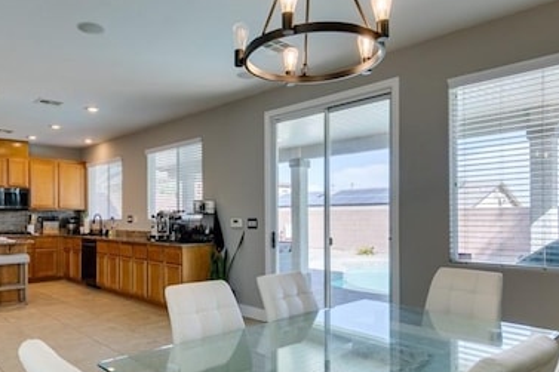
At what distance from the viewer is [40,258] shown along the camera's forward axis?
7.58 metres

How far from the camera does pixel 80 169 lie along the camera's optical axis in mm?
8579

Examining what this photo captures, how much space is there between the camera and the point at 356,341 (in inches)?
87.7

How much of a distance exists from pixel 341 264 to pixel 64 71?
351 cm

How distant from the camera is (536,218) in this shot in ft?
11.0

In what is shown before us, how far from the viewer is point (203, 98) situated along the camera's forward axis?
5381 mm

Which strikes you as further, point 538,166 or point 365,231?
point 365,231

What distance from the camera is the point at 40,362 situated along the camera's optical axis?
944 mm

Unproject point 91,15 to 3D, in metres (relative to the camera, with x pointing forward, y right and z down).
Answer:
(3.09, -1.42, -1.27)

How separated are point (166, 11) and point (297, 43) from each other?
118 centimetres

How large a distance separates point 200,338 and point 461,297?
1.71m

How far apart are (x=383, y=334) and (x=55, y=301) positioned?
5267 mm

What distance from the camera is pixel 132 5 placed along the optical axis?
2984mm

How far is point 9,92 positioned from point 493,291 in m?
5.32

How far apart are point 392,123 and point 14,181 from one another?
703cm

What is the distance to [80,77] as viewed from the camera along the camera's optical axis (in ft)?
14.5

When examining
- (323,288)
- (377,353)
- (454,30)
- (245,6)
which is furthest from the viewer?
(323,288)

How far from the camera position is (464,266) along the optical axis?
142 inches

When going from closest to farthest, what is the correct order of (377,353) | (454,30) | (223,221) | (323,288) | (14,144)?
(377,353), (454,30), (323,288), (223,221), (14,144)

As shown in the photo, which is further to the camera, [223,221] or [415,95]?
[223,221]

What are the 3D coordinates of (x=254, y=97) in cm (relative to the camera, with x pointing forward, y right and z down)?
(529, -34, -109)

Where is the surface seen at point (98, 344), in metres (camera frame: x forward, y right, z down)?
(3.87, -1.79, 1.57)

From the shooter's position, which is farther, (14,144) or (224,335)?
(14,144)
